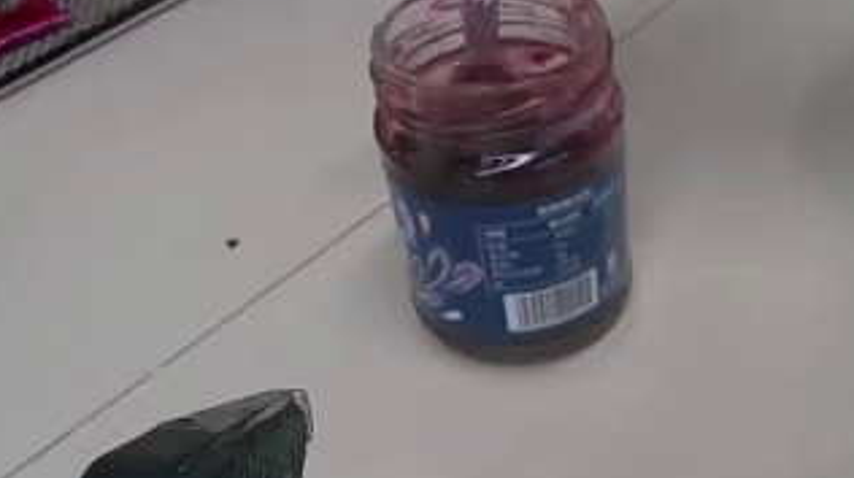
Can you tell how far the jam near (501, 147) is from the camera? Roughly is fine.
23 centimetres
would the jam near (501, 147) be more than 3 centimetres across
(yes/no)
Yes
